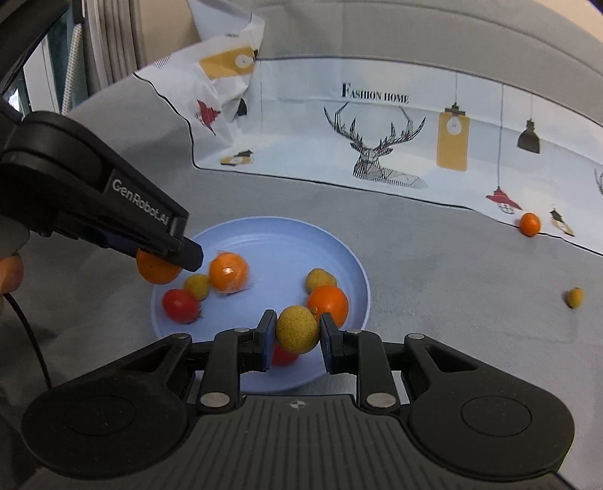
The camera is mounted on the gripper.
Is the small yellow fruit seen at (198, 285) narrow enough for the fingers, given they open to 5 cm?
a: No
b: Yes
b
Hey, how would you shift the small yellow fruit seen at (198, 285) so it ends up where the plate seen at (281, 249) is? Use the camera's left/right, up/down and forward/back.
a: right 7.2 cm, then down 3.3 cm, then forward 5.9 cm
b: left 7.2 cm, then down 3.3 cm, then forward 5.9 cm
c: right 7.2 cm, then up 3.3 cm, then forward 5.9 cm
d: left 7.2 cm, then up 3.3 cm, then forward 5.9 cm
c
